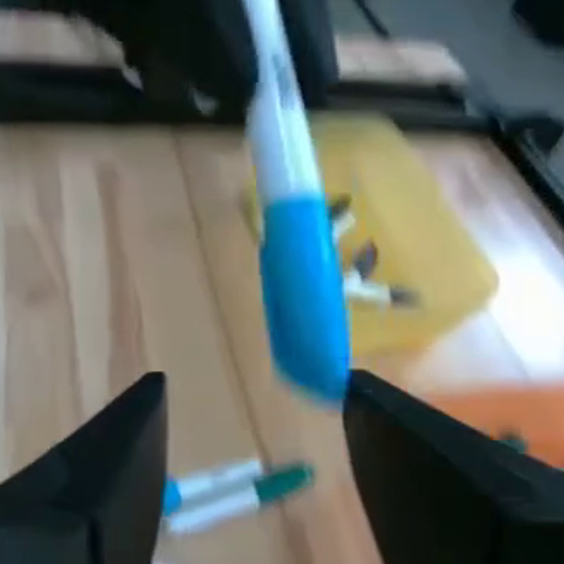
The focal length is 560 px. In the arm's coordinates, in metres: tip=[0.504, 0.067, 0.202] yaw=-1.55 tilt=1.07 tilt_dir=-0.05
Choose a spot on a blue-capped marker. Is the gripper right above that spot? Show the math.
Blue-capped marker: at (301, 267)
Spot straight below the gripper: (264, 402)
Offset right in the picture ≈ 0.002 m
Offset up in the picture ≈ 0.012 m
Picture right, in the arm's axes = (cos(yaw), sin(yaw)) = (cos(-1.55), sin(-1.55)) = (0.021, -1.000)
Picture up, in the arm's axes = (-sin(yaw), cos(yaw)) = (1.000, 0.021)
Move = offset right × picture right + offset up × picture up = 0.002 × (0.021, -1.000) + 0.012 × (1.000, 0.021) = (0.012, -0.002) m
Goal = tip + move = (0.504, 0.067) + (0.012, -0.002) = (0.516, 0.065) m
Distance to move = √(0.012² + (-0.002)²) = 0.012 m
Lined up (within 0.02 m)? 0.012 < 0.02, so yes
